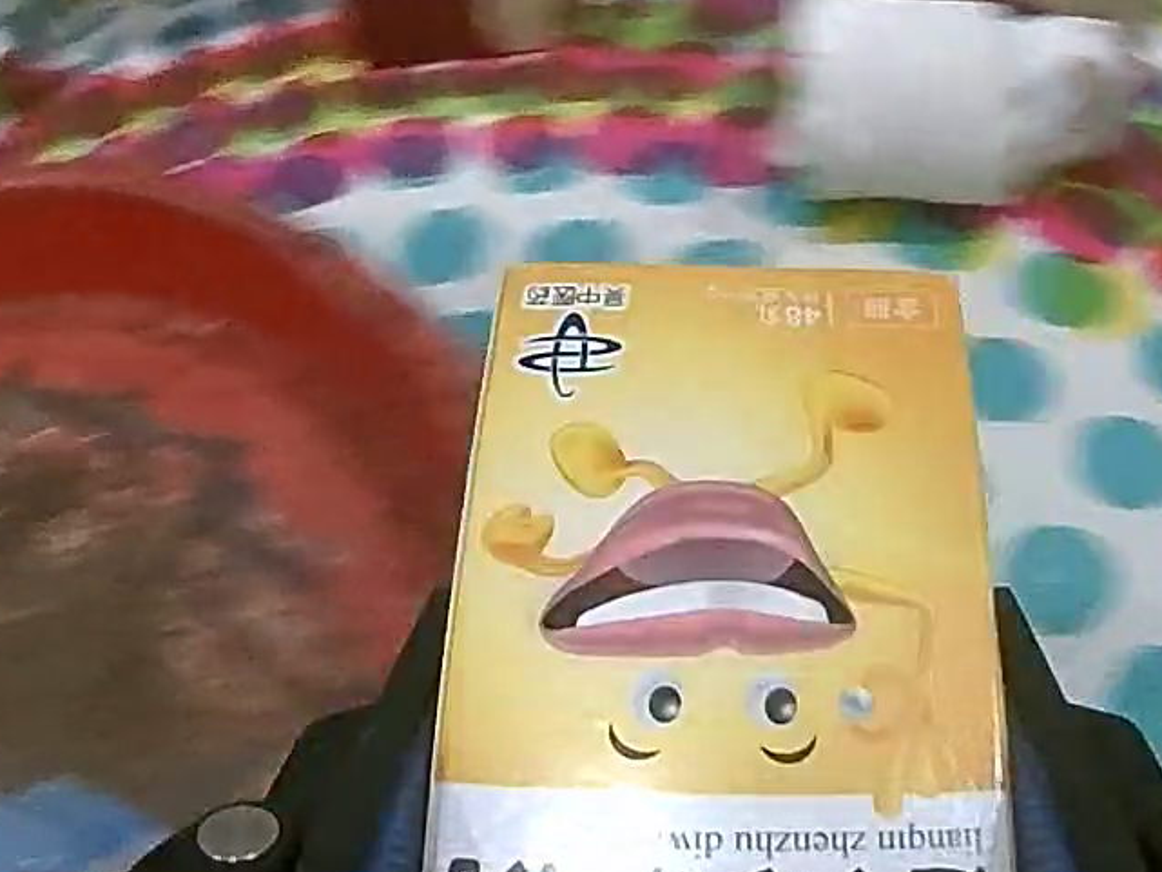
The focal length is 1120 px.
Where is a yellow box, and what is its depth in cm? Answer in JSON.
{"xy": [722, 749], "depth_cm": 9.0}
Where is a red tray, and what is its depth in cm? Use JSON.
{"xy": [319, 372], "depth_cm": 23.7}
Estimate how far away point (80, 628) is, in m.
0.200
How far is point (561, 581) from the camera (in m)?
0.100
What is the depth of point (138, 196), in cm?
23.4
